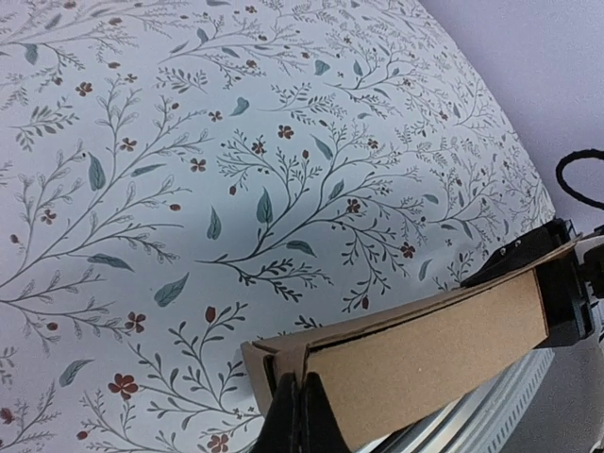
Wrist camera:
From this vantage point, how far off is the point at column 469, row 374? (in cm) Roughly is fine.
14

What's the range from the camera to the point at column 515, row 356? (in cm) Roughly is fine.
15

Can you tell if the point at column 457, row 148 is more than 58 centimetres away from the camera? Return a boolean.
False

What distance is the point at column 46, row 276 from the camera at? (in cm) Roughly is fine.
18

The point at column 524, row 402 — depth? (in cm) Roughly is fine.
32

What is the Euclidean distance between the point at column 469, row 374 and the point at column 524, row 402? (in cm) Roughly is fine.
33

